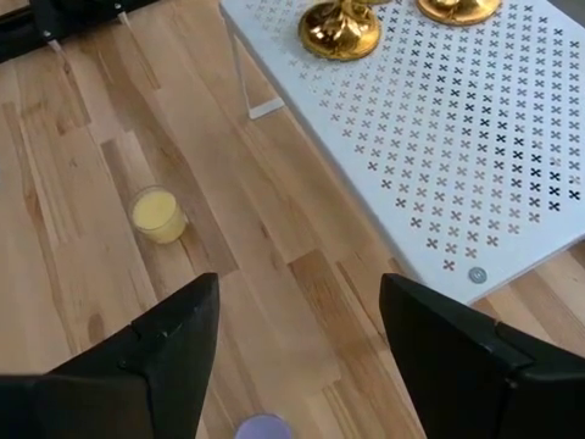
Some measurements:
**Question:** If the next step is backing off from the yellow candle, which way, left or right in the camera image, should the gripper head?
**Answer:** right

**Question:** If the gripper must move toward the yellow candle, should it shift right or left in this view?
**Answer:** left

